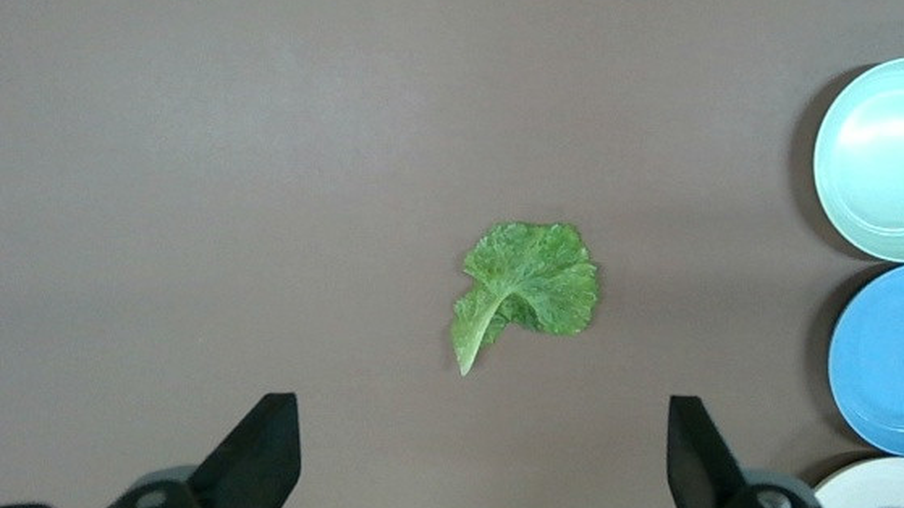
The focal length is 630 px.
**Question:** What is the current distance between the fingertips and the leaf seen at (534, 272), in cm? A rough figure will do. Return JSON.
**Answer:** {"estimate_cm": 45}

